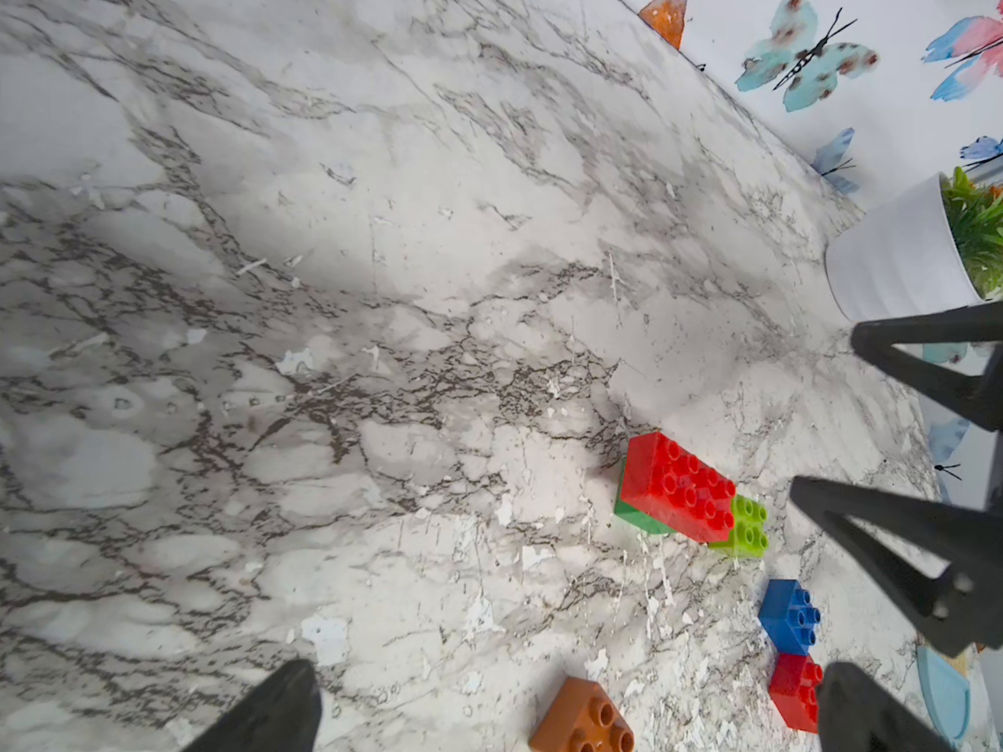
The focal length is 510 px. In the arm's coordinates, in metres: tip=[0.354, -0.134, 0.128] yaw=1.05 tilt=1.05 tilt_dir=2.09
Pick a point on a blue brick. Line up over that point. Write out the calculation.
Blue brick: at (789, 618)
Spot straight below the gripper: (343, 648)
Offset right in the picture ≈ 0.270 m
Offset up in the picture ≈ 0.005 m
Picture right, in the arm's axes = (cos(yaw), sin(yaw)) = (cos(1.05), sin(1.05)) = (0.498, 0.867)
Picture up, in the arm's axes = (-sin(yaw), cos(yaw)) = (-0.867, 0.498)
Move = offset right · picture right + offset up · picture up = 0.270 · (0.498, 0.867) + 0.005 · (-0.867, 0.498) = (0.130, 0.237) m
Goal = tip + move = (0.354, -0.134) + (0.130, 0.237) = (0.484, 0.103) m
Distance to move = √(0.130² + 0.237²) = 0.270 m
Lined up before the move (within 0.02 m)? 0.270 ≥ 0.02, so no
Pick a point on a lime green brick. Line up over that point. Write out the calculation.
Lime green brick: at (744, 551)
Spot straight below the gripper: (343, 648)
Offset right in the picture ≈ 0.225 m
Offset up in the picture ≈ 0.042 m
Picture right, in the arm's axes = (cos(yaw), sin(yaw)) = (cos(1.05), sin(1.05)) = (0.498, 0.867)
Picture up, in the arm's axes = (-sin(yaw), cos(yaw)) = (-0.867, 0.498)
Move = offset right · picture right + offset up · picture up = 0.225 · (0.498, 0.867) + 0.042 · (-0.867, 0.498) = (0.076, 0.216) m
Goal = tip + move = (0.354, -0.134) + (0.076, 0.216) = (0.430, 0.082) m
Distance to move = √(0.076² + 0.216²) = 0.229 m
Lined up before the move (within 0.02 m)? 0.229 ≥ 0.02, so no
